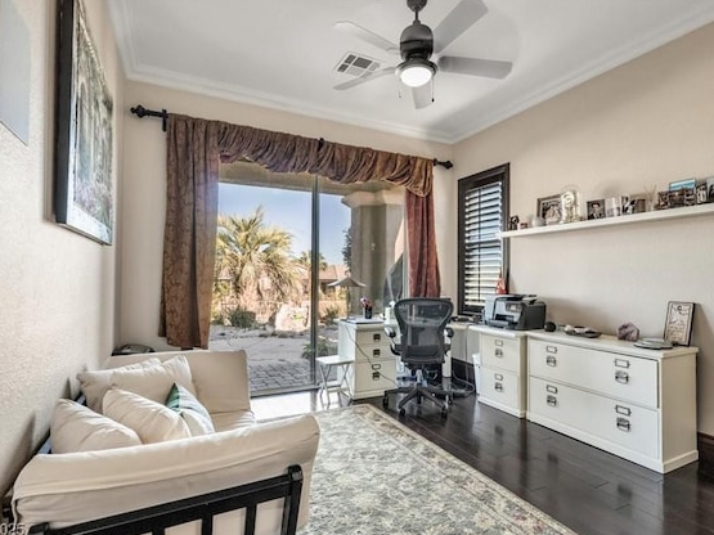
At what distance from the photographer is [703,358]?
104 inches

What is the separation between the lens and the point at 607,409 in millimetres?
2722

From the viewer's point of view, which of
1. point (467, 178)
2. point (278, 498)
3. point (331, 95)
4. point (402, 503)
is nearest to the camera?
point (278, 498)

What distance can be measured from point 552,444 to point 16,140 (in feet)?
11.0

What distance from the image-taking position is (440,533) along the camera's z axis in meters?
1.86

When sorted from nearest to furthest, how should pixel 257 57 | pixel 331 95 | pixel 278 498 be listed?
pixel 278 498
pixel 257 57
pixel 331 95

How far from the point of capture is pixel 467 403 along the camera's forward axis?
12.4 ft

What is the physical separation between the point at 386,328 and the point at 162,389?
2472mm

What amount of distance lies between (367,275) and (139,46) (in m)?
2.98

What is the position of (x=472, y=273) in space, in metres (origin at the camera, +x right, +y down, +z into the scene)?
(1.38, 0.07, 4.71)

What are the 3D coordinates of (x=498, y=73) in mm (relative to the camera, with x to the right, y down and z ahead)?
(995, -1357, 2795)

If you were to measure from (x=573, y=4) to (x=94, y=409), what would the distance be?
11.5 feet

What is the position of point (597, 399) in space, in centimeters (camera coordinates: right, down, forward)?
(171, 94, 279)

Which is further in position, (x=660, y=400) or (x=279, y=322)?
(x=279, y=322)

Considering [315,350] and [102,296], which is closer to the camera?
[102,296]

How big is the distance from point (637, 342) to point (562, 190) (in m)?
1.50

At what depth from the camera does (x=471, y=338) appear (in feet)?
15.1

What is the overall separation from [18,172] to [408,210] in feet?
12.8

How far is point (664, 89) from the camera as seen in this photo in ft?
9.43

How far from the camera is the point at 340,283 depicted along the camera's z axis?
163 inches

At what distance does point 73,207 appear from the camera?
1644 mm

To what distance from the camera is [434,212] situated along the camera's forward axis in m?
4.84

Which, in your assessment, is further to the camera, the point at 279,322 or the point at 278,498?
the point at 279,322
